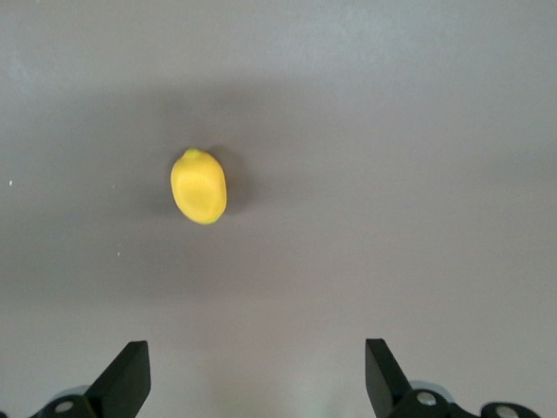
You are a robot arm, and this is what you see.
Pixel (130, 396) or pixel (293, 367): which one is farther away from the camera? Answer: Pixel (293, 367)
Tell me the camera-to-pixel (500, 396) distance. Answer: Approx. 59.7 cm
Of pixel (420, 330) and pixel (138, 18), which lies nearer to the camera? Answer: Pixel (138, 18)
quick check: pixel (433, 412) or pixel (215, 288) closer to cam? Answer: Pixel (433, 412)
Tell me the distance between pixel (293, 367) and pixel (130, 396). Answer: Approx. 49.3 cm
